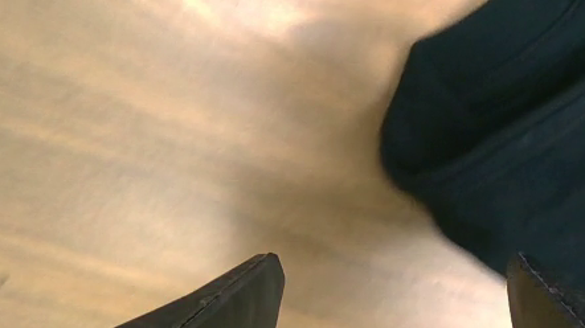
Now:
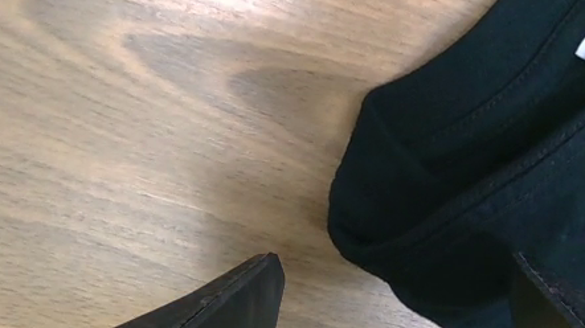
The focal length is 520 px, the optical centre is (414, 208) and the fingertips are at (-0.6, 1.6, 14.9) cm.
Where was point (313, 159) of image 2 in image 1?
[364, 98]
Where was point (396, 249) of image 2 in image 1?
[439, 179]
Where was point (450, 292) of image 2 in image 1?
[489, 225]
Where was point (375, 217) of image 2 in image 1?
[421, 152]
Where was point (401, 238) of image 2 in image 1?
[446, 170]
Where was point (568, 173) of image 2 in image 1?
out of view
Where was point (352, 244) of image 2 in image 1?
[399, 172]
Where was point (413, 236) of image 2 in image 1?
[457, 168]
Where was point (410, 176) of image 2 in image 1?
[453, 116]
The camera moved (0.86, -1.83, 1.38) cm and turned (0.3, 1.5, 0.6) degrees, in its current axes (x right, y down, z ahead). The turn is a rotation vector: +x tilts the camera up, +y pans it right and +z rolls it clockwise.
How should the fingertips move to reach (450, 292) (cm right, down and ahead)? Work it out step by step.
Match in image 1: (489, 225)
Lens distortion: small
Without the rotation = (489, 225) rotated by (-0.3, -1.5, -0.6) degrees = (475, 227)
Parallax in y = 227 - 292 = -65 px
Pixels from centre = 227 - 208 = 19 px
Depth = (focal length * move down - pixels from centre * move ahead) / parallax = (520 * (-1.83) - 19 * 1.38) / (-65) = (-951.6 - 26.22) / (-65) = -977.82 / (-65) = 15.0 cm
Right of the camera = (x - centre x) * depth / focal length = (450 - 414) * 15.0 / 520 = 1.0 cm
Down from the camera = (y - centre y) * depth / focal length = (292 - 208) * 15.0 / 520 = 2.4 cm
From the fingertips = (right, down, depth) - fingertips = (1.0, 2.4, 15.0) - (-0.6, 1.6, 14.9) = (1.6, 0.8, 0.1) cm
Is that point where the fingertips would close? yes
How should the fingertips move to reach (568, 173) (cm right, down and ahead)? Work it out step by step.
Match in image 1: out of view, so can't triangulate
Depth by eye ~ 15.5 cm
Right of the camera = (x - centre x) * depth / focal length = (568 - 414) * 15.5 / 520 = 4.6 cm
Down from the camera = (y - centre y) * depth / focal length = (173 - 208) * 15.5 / 520 = -1.0 cm
From the fingertips = (right, down, depth) - fingertips = (4.6, -1.0, 15.5) - (-0.6, 1.6, 14.9) = (5.2, -2.6, 0.6) cm
Is that point where the fingertips would close? no
